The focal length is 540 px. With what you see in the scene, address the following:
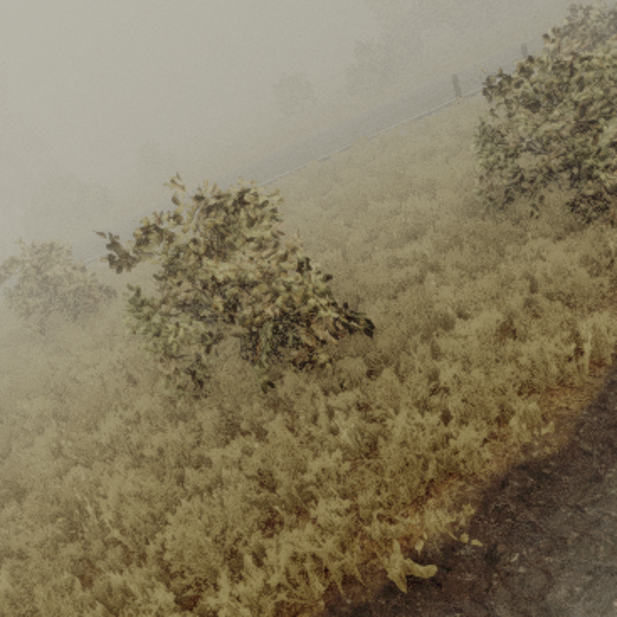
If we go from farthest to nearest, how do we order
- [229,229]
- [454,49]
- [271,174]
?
[454,49] → [271,174] → [229,229]

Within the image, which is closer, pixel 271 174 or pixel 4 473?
pixel 4 473

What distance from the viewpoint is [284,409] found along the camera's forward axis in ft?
22.7

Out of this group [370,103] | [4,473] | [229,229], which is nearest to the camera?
[229,229]

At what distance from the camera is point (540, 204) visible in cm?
883

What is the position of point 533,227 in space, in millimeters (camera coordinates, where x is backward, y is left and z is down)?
(-8551, -3202, -1176)

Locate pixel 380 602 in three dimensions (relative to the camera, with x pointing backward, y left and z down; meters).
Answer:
(-4.24, -0.52, 2.26)

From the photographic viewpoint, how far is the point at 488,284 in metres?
6.84

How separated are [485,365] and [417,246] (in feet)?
12.6

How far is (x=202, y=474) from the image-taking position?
5.82m

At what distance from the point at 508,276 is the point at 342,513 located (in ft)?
13.7

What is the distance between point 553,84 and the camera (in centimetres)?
819

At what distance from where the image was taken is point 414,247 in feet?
29.6

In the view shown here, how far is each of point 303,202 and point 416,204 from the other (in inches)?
177

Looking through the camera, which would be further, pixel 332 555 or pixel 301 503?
pixel 301 503

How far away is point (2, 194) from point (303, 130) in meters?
30.0

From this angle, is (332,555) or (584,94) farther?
(584,94)

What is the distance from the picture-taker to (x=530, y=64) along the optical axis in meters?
8.15

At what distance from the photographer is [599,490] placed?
4639 millimetres

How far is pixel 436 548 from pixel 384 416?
1470 millimetres

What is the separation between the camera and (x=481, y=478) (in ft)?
16.6

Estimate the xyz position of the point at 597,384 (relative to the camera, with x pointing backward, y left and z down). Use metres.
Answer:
(-5.70, -2.72, 0.73)
